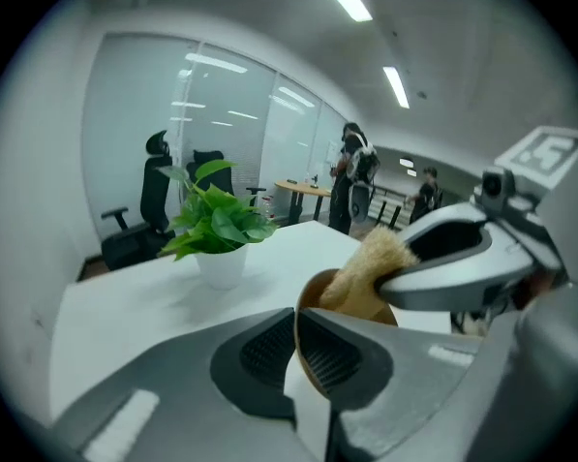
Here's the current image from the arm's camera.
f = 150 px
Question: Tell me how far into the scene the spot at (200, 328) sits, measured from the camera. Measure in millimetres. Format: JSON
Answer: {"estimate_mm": 179}

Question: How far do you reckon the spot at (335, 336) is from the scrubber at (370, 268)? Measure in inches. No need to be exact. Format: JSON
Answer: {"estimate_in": 2}

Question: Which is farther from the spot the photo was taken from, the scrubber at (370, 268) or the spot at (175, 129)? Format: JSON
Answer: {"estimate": "spot at (175, 129)"}

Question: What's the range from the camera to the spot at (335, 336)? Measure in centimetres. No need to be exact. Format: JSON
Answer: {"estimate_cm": 6}

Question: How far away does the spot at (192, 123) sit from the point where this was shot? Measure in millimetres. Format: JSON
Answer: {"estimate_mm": 1231}

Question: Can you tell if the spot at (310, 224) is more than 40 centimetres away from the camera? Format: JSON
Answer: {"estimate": true}

